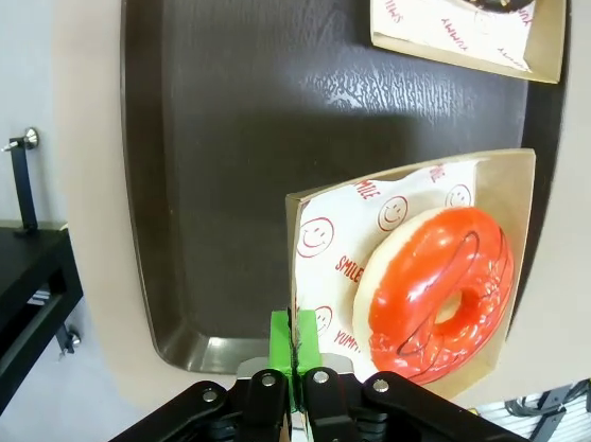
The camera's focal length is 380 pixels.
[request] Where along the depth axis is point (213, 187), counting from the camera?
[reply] 9.8 in
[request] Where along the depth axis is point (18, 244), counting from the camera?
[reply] 38.7 in
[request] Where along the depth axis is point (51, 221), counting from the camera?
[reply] 43.6 in
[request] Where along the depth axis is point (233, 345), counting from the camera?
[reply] 11.6 in
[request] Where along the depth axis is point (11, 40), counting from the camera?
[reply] 34.6 in
